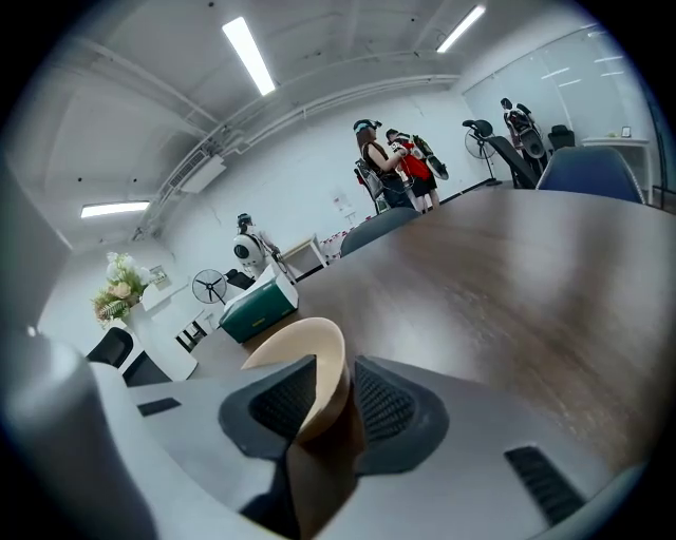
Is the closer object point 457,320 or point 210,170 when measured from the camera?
point 457,320

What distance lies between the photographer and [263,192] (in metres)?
2.649

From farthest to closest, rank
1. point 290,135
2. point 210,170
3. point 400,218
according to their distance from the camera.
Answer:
point 290,135, point 210,170, point 400,218

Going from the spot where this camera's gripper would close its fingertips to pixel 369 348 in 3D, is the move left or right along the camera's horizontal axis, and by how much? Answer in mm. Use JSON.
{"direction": "right", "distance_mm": 37}

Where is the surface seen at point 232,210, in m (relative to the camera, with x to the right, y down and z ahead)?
(-2.080, -1.321, 2.698)

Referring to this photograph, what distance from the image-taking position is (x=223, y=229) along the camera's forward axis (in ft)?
9.155

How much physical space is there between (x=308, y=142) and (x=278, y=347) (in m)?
3.436

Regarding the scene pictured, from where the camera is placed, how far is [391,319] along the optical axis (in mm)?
165

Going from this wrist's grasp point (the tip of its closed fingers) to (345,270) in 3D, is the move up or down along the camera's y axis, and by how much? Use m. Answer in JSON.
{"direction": "up", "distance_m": 0.068}

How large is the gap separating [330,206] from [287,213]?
800 millimetres

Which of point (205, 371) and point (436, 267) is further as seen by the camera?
point (205, 371)

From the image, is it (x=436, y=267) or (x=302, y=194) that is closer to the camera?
(x=436, y=267)

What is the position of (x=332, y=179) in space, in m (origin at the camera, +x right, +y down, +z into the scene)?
(-0.109, -1.778, 2.653)

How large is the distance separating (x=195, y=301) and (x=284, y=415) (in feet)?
15.171

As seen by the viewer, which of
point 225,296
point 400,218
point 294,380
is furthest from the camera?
point 225,296

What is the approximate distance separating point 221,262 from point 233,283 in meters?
0.782

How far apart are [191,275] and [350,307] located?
444.7cm

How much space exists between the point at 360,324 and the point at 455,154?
14.375 ft

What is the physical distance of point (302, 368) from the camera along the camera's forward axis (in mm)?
86

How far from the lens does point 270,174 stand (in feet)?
8.371

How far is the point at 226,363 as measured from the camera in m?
0.260

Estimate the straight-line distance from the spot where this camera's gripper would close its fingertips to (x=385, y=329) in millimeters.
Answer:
74

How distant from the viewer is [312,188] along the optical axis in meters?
2.684

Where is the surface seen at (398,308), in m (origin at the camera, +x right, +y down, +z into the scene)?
(0.068, 0.036, 0.172)

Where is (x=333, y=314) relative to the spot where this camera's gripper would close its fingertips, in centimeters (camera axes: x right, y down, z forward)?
(0.0, 0.3, 12.4)

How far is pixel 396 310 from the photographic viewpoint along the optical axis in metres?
0.172

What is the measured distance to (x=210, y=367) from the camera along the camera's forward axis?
0.908 feet
